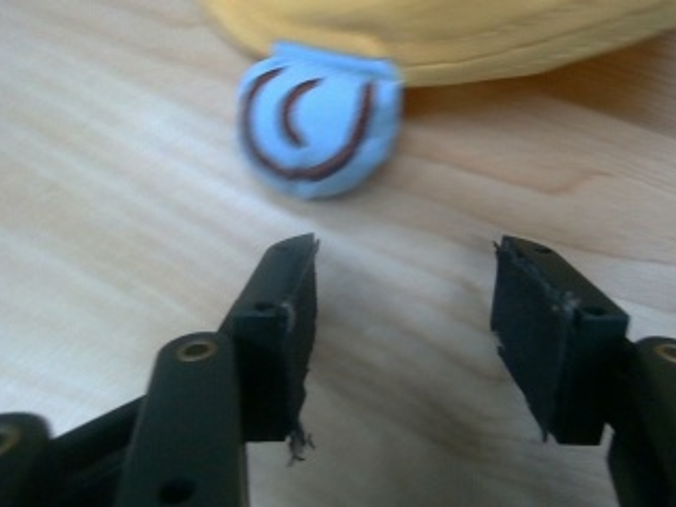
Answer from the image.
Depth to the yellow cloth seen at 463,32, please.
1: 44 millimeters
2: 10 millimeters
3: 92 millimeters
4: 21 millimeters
3
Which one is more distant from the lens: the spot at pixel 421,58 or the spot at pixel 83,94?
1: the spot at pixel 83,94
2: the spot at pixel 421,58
1
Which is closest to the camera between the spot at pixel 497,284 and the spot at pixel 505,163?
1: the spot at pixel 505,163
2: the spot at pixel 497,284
2
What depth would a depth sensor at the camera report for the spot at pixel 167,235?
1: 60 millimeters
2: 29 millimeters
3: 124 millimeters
3
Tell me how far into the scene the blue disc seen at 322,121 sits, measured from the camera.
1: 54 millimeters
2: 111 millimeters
2
